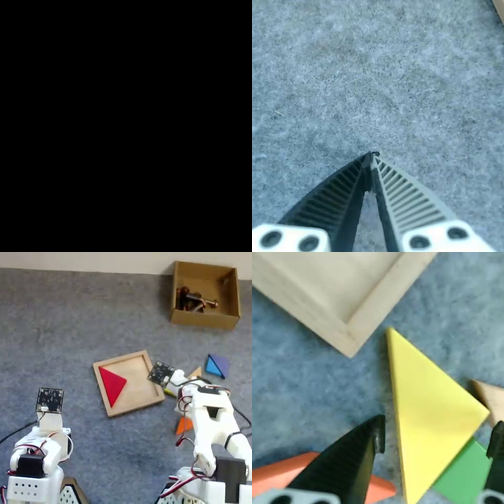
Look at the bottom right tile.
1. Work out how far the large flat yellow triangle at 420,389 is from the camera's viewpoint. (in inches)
Roughly 4.2 inches.
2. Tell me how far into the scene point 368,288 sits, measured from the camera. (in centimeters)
Roughly 9.8 centimeters.
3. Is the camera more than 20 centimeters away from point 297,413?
No.
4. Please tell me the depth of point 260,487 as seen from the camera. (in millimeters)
Roughly 103 millimeters.
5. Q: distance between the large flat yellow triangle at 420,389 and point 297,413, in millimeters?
Roughly 56 millimeters.
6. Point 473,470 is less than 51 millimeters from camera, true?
No.
